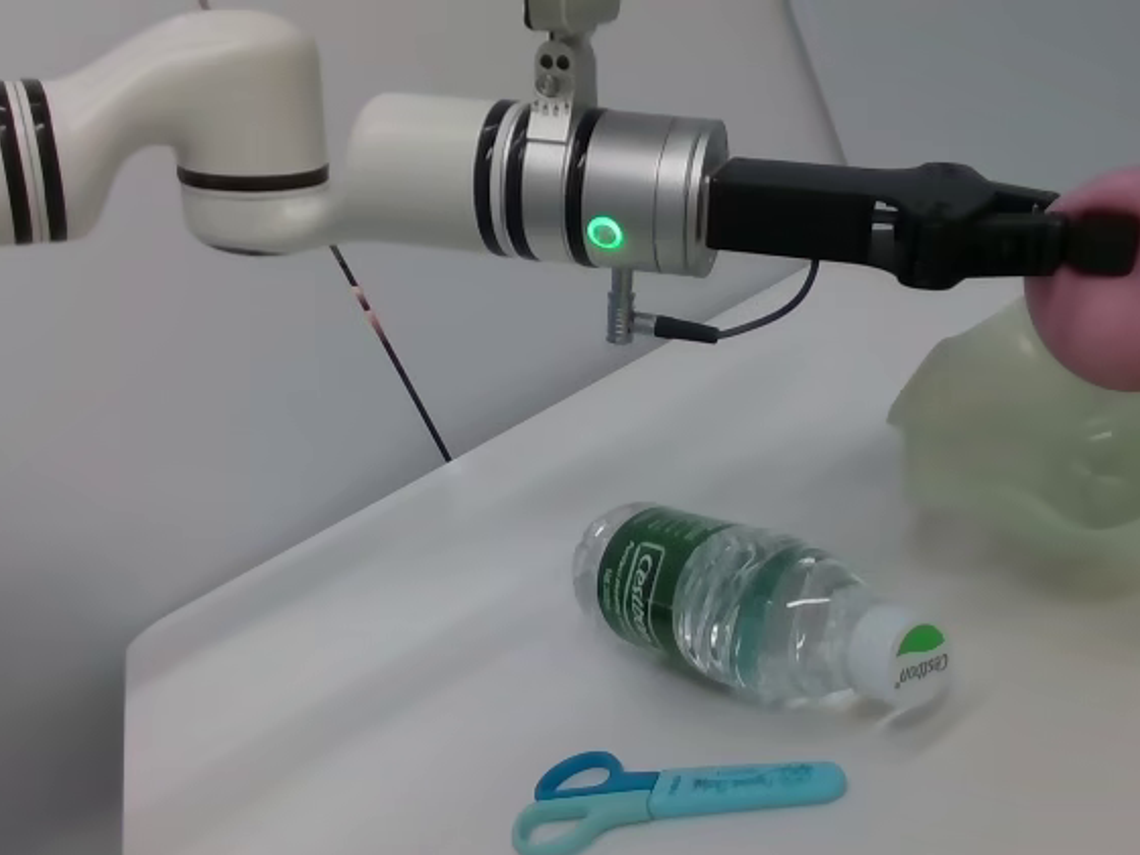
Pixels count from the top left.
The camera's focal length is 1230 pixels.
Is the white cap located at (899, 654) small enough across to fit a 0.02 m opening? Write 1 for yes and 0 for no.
0

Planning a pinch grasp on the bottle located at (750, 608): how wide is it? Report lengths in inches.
The bottle located at (750, 608): about 2.3 in.

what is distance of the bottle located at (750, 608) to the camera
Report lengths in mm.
The depth is 430 mm.

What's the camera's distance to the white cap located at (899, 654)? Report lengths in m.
0.389 m, roughly.

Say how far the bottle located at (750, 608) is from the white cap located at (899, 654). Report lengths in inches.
About 2.4 in apart.

